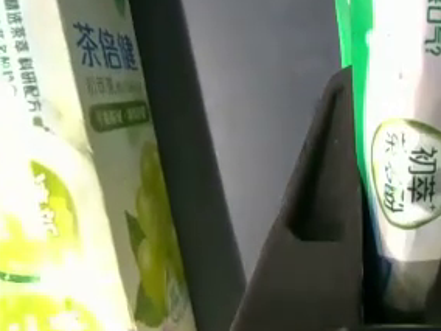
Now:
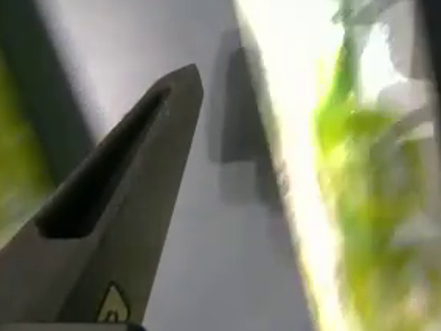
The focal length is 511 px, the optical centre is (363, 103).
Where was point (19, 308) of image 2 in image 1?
on the gripper
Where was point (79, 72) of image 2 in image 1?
[222, 185]
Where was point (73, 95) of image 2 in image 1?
[214, 204]
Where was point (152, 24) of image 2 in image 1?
[287, 150]
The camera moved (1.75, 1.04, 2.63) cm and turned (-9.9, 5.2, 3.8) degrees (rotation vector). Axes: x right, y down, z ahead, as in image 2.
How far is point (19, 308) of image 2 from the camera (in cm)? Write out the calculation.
In image 1: it moves with the camera, so can't triangulate
Estimated depth ≈ 6.3 cm
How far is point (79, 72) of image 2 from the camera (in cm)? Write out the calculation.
In image 1: (222, 185)
Lens distortion: small
Corrected for the turn = (222, 185) rotated by (9.9, -5.2, -3.8) degrees = (176, 108)
Shift in x = 176 − 79 = 97 px
Pixels from centre = 176 − 363 = -187 px
Depth = (focal length × move right − pixels from centre × move ahead) / shift = (511 × 1.75 − (-187) × 2.63) / 97 = (894.25 − (-491.81)) / 97 = 1386.06 / 97 = 14.3 cm
